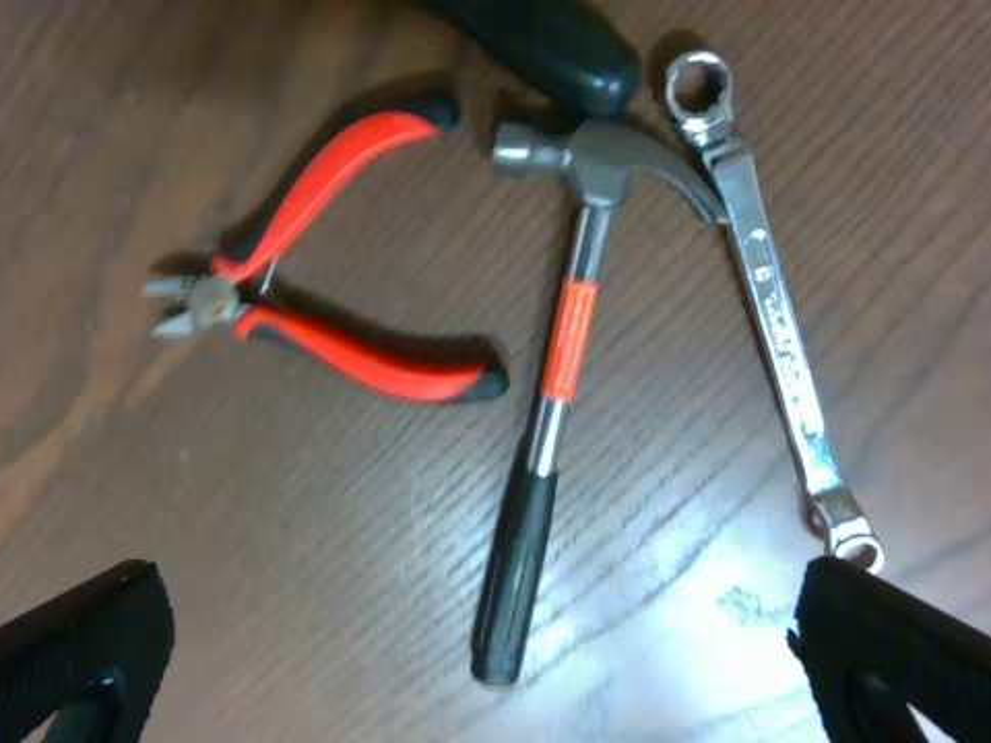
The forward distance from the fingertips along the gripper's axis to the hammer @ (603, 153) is 11.3 cm.
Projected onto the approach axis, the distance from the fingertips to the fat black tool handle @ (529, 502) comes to 10.0 cm.
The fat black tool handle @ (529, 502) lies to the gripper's right.
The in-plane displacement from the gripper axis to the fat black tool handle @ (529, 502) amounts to 1.8 cm to the right and 5.3 cm down.
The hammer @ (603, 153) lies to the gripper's right.
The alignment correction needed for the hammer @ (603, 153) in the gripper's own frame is 3.4 cm to the right and 4.9 cm up.
